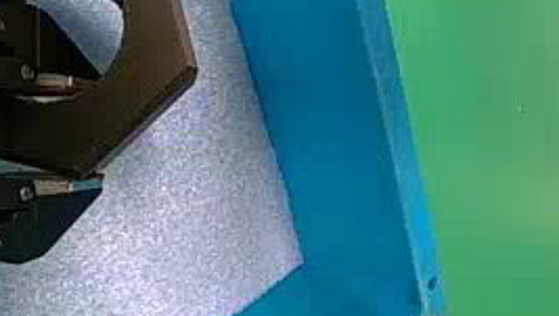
Operator: Looking at this photo, what's the depth of point (162, 124) in centimeters?
Robot: 24.3 centimetres
Operator: Tell me the distance from the camera to point (55, 15). I need it in centimeters.
Robot: 20.9 centimetres
Operator: Please report the distance between the lens and point (112, 116). I need it in centimeters.
Robot: 13.4 centimetres
Operator: Please tell me the depth of point (386, 181) as seen from the camera. I need it in centimeters.
Robot: 22.2 centimetres
Operator: Measure point (162, 124) to point (112, 116), straight line. I need it in centimeters.
Robot: 11.0 centimetres
Operator: From the camera's point of view, which is nearer: point (199, 82) or point (93, 118)?
Robot: point (93, 118)
